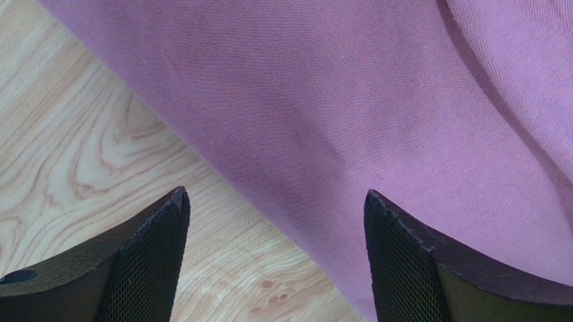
How far back from the lens is the surface at (554, 62)?
Answer: 15.1 cm.
In this picture, how far from the camera is the surface at (384, 26)?
Answer: 14.2 cm.
Need depth of the surface at (292, 229) from the camera.
Answer: 18.7 cm.
Compute the depth of the surface at (266, 130) in camera coordinates.
Answer: 16.2 cm.
Which has the larger distance to the camera, the surface at (460, 180) or the surface at (249, 36)?
Answer: The surface at (460, 180).
distance camera the surface at (425, 169)
Answer: 17.3 cm.
